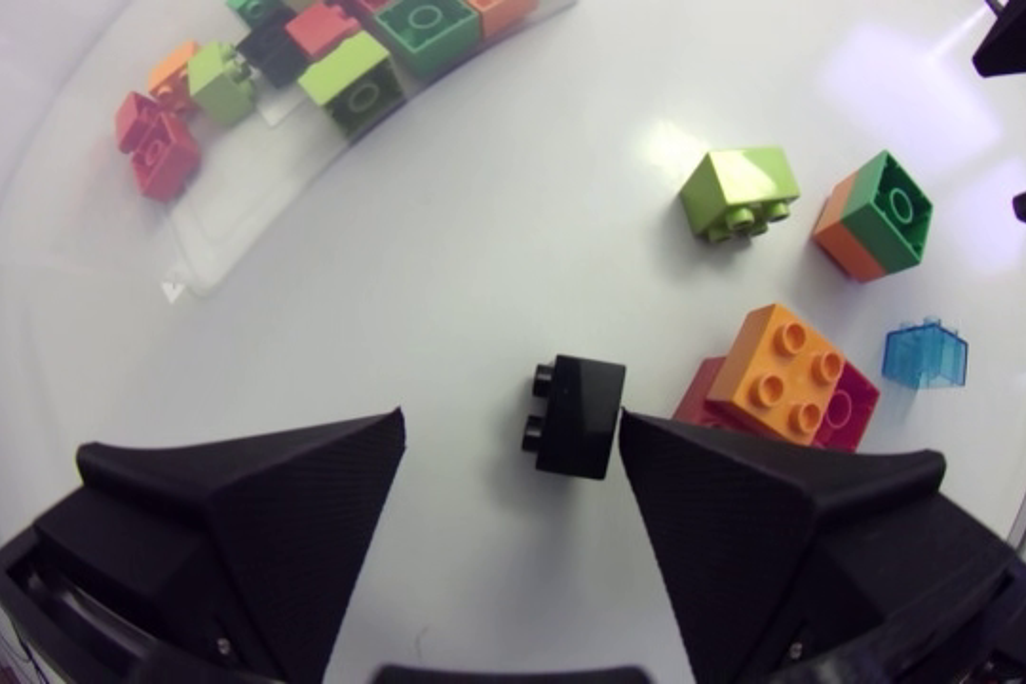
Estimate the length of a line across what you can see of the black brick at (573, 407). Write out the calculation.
Real size ≈ 3.0 cm
Edges: (561, 473), (583, 357)
Size in the image = √((583 − 561)² + (473 − 357)²) = 118 px
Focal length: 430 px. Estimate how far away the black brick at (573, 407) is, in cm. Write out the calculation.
Depth = focal length × real size ÷ size in the image = 430 × 3.0 ÷ 118 = 10.9 cm
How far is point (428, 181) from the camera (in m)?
0.155
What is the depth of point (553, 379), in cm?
10.6
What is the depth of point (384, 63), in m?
0.129
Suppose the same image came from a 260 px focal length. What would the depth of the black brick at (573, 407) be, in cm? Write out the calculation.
Depth = focal length × real size ÷ size in the image = 260 × 3.0 ÷ 118 = 6.6 cm
